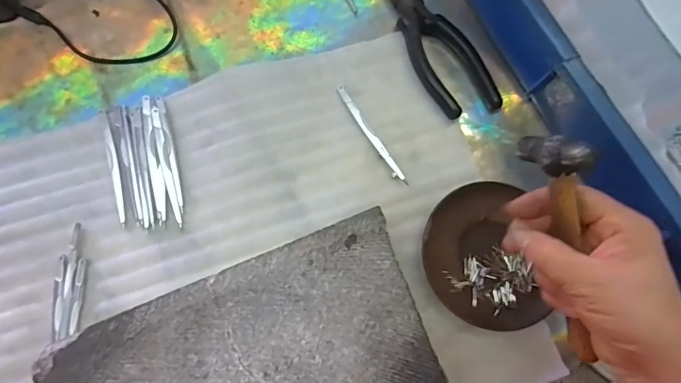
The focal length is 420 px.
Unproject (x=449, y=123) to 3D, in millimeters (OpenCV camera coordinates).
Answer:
(98, -62, 381)

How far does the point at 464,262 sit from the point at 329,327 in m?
0.13

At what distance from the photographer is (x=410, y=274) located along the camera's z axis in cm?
35.2

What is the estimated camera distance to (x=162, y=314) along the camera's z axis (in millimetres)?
278

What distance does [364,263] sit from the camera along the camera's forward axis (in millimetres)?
294

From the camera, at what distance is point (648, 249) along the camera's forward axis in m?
0.25

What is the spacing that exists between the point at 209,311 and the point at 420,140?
0.22 metres

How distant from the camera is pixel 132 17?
387 millimetres

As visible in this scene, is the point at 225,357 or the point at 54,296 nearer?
the point at 225,357

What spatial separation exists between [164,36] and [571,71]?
0.35m

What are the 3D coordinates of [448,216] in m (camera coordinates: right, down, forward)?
(0.090, 0.021, 0.354)

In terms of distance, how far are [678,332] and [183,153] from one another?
0.36m

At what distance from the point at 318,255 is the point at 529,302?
0.18 meters

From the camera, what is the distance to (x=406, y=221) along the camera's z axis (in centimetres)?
35.9

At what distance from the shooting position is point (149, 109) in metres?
0.36

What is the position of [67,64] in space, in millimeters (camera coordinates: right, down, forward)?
(-246, -115, 371)

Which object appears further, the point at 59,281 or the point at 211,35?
the point at 211,35

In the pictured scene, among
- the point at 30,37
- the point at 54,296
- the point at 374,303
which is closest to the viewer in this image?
the point at 374,303

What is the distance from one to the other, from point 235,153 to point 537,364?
0.988 feet

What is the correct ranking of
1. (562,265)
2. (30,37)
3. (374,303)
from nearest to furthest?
(562,265) < (374,303) < (30,37)

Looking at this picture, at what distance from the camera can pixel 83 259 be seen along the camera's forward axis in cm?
33.5

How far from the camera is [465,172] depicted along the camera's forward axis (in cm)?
36.3

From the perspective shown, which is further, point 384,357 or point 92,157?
point 92,157
